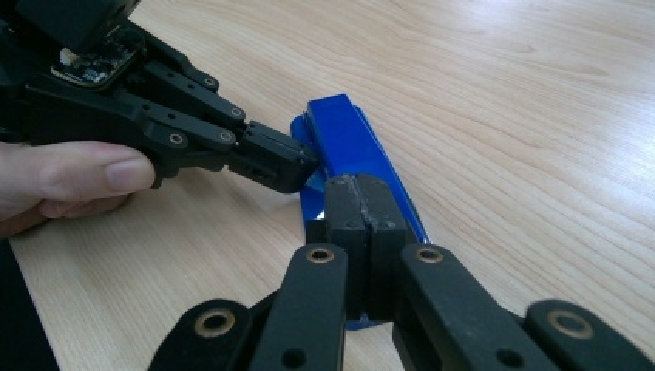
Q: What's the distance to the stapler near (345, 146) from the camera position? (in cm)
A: 17.0 centimetres from the camera.
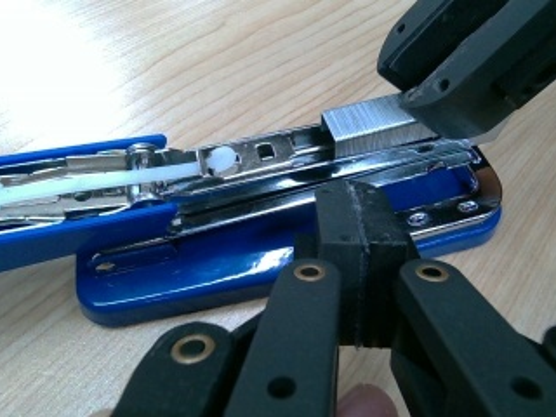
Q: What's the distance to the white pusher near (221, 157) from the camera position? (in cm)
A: 9.9 centimetres from the camera.
